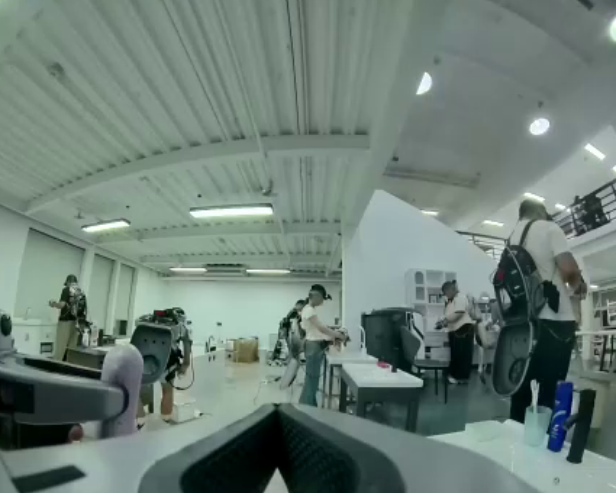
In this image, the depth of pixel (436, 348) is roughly 9.4 ft.
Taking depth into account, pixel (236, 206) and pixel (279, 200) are 2.3 ft apart.
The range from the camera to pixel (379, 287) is 11.2 ft.
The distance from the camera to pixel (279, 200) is 10.1 ft.
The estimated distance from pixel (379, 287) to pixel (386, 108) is 8.5 ft.
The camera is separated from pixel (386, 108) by 4.8 ft.
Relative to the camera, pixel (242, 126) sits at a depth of 6.2 ft.
